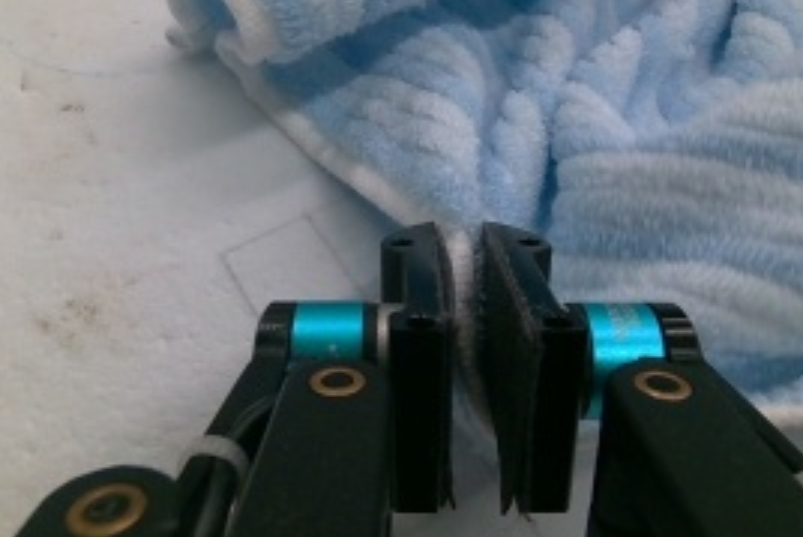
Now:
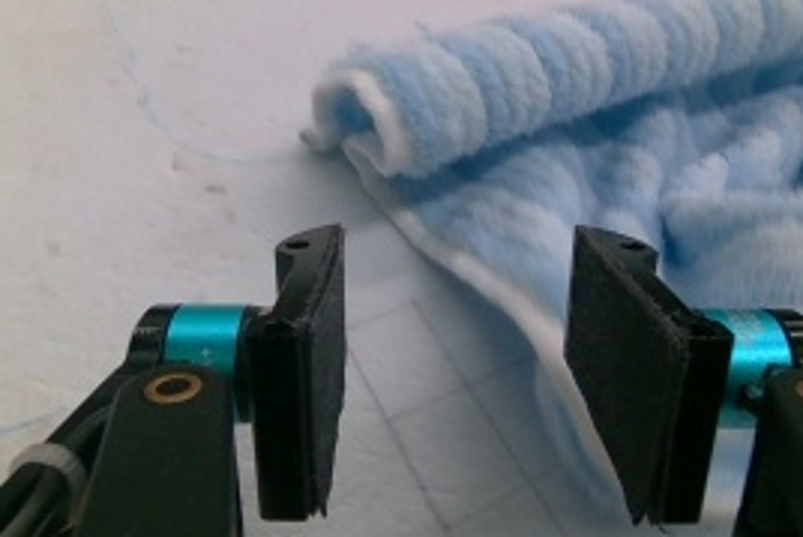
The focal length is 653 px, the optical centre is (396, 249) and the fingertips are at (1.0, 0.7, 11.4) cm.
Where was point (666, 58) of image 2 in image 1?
out of view
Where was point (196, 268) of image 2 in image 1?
[51, 199]
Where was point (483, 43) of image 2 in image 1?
out of view
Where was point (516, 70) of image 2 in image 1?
out of view
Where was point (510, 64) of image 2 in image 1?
out of view
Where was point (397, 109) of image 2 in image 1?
out of view
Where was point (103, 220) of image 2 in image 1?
out of view
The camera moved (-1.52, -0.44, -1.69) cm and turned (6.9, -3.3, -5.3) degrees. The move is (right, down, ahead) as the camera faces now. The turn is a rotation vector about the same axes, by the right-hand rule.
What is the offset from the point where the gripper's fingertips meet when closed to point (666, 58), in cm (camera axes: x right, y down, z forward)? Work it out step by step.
In image 1: out of view, so can't triangulate
Depth ≈ 17.3 cm
Right of the camera = (x − centre x) × depth / focal length = (666 − 396) × 17.3 / 653 = 7.2 cm
Down from the camera = (y − centre y) × depth / focal length = (58 − 249) × 17.3 / 653 = -5.1 cm
Offset = (right, down, depth) − fingertips = (7.2, -5.1, 17.3) − (1.0, 0.7, 11.4) = (6.2, -5.8, 5.9) cm
Between the fingers? no
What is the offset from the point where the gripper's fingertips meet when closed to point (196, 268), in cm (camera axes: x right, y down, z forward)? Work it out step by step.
In image 1: (51, 199)
Lens distortion: small
Corrected for the turn = (51, 199) rotated by (-6.9, 3.3, 5.3) degrees = (101, 249)
Parallax in x = 101 − 196 = -95 px
Pixels from centre = 101 − 396 = -295 px
Depth = (focal length × move right − pixels from centre × move ahead) / parallax = (653 × (-1.52) − (-295) × (-1.69)) / (-95) = (-992.56 − 498.55) / (-95) = -1491.11 / (-95) = 15.7 cm
Right of the camera = (x − centre x) × depth / focal length = (196 − 396) × 15.7 / 653 = -4.8 cm
Down from the camera = (y − centre y) × depth / focal length = (268 − 249) × 15.7 / 653 = 0.5 cm
Offset = (right, down, depth) − fingertips = (-4.8, 0.5, 15.7) − (1.0, 0.7, 11.4) = (-5.8, -0.2, 4.3) cm
Between the fingers? no
